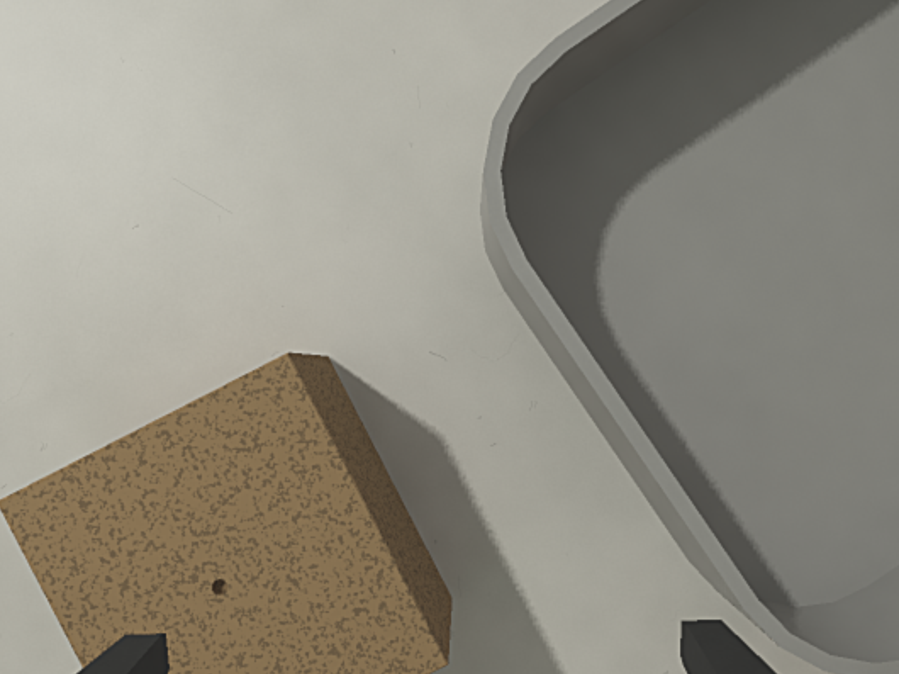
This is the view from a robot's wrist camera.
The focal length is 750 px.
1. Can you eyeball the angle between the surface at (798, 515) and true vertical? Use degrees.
~90 deg
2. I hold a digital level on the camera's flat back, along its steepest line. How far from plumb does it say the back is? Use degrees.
~87 deg
